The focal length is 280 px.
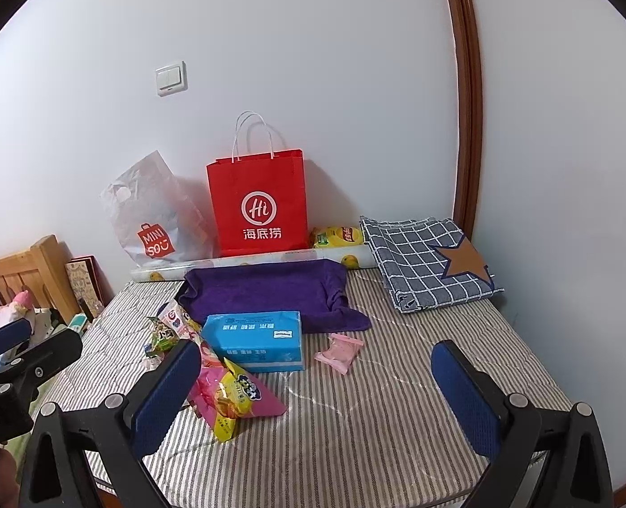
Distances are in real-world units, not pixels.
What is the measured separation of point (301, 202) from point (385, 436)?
0.506 m

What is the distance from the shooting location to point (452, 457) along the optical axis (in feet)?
0.747

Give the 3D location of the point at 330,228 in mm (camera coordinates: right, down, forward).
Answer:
(50, -71, 767)

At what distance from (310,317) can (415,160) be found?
0.531 metres

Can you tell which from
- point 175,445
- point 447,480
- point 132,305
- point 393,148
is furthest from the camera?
point 393,148

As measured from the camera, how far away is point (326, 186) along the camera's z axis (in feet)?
2.406

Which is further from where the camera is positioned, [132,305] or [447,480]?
[132,305]

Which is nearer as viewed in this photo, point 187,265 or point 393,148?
point 187,265

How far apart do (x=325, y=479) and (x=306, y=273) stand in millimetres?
449

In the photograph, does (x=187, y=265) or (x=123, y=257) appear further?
(x=123, y=257)

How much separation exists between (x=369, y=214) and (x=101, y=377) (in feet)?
2.501

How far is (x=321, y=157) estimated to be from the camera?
69.5 centimetres

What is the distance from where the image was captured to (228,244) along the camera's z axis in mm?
683

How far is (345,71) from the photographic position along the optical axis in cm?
58.8

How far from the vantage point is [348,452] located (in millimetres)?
260

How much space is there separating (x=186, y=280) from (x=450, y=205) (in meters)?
0.764

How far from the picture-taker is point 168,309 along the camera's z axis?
1.130ft

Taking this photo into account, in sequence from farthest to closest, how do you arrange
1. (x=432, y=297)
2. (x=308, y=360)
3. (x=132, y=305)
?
1. (x=132, y=305)
2. (x=432, y=297)
3. (x=308, y=360)

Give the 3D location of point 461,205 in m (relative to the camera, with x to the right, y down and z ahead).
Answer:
(0.442, -0.149, 0.730)

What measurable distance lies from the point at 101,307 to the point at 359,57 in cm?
111.2

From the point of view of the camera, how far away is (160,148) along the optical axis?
0.649 meters

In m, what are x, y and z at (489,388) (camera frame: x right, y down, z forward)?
(0.057, 0.043, 0.068)

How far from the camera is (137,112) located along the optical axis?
23.21 inches
